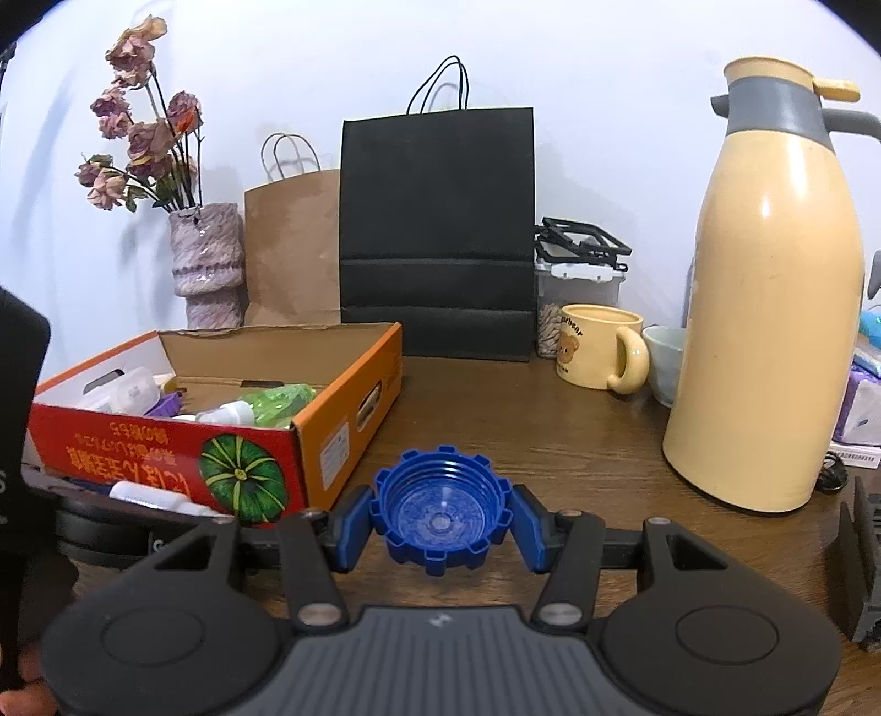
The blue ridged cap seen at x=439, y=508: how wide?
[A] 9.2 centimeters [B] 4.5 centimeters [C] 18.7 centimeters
B

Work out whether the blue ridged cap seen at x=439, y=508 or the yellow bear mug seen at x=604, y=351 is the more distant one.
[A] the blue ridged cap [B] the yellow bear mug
B

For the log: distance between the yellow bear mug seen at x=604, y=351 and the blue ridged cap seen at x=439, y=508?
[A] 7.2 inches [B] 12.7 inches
B

